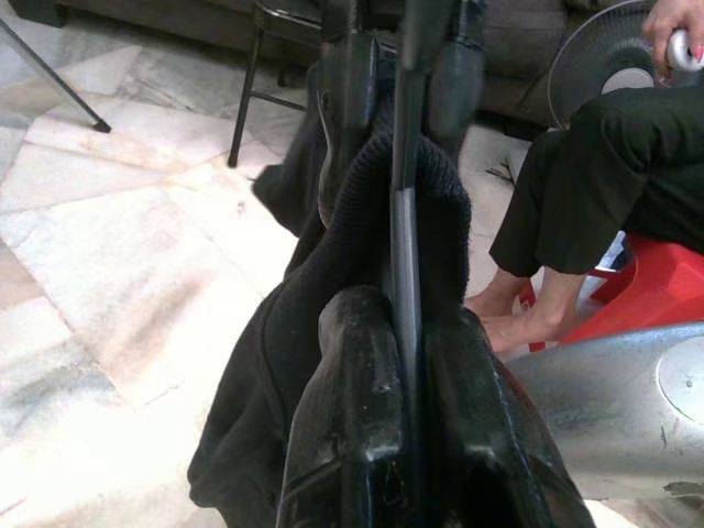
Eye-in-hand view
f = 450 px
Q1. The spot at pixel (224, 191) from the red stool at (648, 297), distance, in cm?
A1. 90.0

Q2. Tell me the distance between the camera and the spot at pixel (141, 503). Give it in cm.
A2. 67.6

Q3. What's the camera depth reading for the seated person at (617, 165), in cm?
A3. 65.5

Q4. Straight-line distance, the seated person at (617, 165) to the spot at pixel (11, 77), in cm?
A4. 140.5

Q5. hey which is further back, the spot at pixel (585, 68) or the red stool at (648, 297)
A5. spot at pixel (585, 68)

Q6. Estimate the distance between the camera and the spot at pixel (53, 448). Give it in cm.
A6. 69.5

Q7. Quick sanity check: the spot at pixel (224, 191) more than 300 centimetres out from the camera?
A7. Nope.

